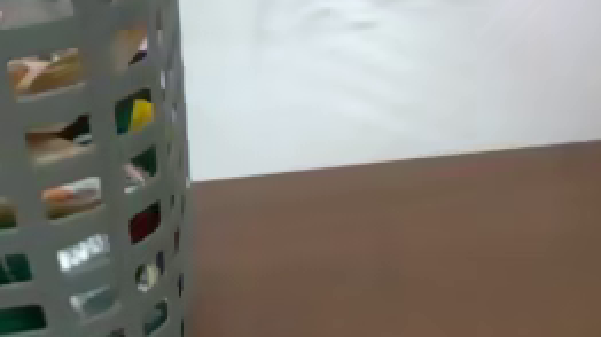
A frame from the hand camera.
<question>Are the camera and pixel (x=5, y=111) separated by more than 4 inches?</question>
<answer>yep</answer>
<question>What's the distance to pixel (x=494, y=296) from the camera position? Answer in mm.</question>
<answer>433 millimetres or so.</answer>
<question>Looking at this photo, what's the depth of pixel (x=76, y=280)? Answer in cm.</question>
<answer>Somewhere near 27.0 centimetres.</answer>
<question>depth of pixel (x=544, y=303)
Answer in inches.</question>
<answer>16.7 inches, roughly.</answer>
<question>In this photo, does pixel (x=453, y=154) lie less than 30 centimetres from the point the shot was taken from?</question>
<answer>nope</answer>
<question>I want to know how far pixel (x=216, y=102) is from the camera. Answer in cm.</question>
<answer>I'd estimate 60.7 centimetres.</answer>
